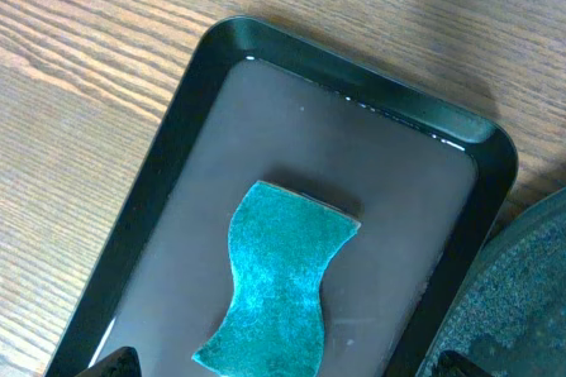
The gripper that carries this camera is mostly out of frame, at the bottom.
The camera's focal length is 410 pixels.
How far forward is the teal sponge, measured from the fingertips along where the gripper points? Give it in cm.
=> 12.4 centimeters
Could you tell me how far to the left or right the teal sponge is from the fingers? Give it in cm.
=> Left by 0.5 centimeters
